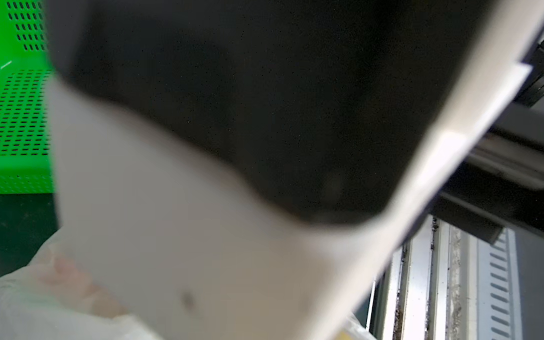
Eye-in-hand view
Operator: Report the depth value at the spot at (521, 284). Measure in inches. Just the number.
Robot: 14.6
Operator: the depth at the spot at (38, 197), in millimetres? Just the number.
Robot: 330
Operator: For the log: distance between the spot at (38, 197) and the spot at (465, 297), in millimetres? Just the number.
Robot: 451
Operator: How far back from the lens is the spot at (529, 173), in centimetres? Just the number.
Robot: 9.0
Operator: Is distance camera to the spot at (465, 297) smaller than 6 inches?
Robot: Nope.
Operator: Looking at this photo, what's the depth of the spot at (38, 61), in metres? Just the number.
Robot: 0.426
